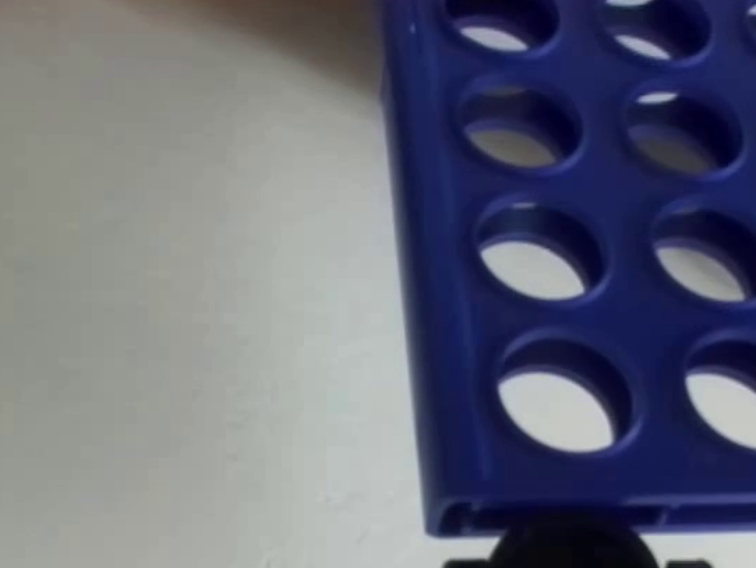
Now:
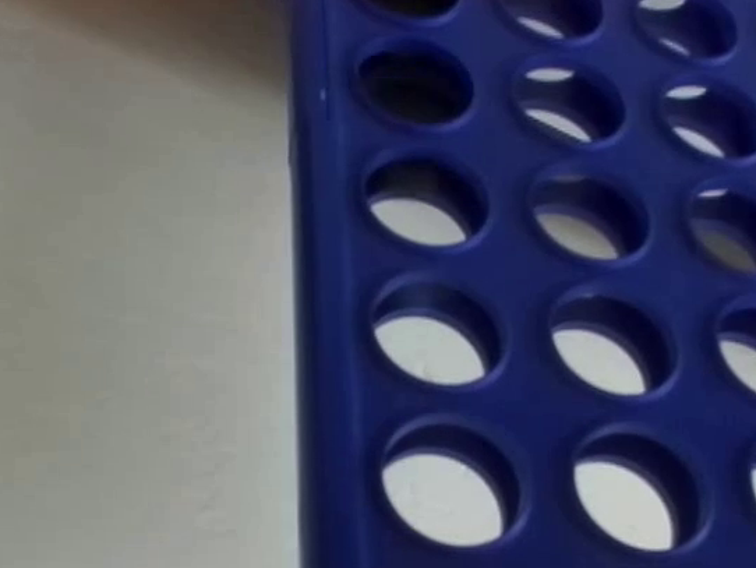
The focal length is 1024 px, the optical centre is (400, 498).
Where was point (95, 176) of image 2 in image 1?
[117, 133]
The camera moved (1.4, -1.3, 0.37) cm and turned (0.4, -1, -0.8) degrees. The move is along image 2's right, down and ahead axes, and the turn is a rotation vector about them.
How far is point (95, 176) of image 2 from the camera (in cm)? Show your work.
Match in image 1: (117, 133)
Lens distortion: small
Corrected for the turn = (117, 133) rotated by (-0.4, 1, 0.8) degrees = (142, 139)
Parallax in x = 142 - 95 = 47 px
Pixels from centre = 142 - 400 = -258 px
Depth = (focal length × move right - pixels from centre × move ahead) / parallax = (1024 × 1.4 - (-258) × 0.37) / 47 = (1433.6 - (-95.46)) / 47 = 1529.06 / 47 = 32.5 cm
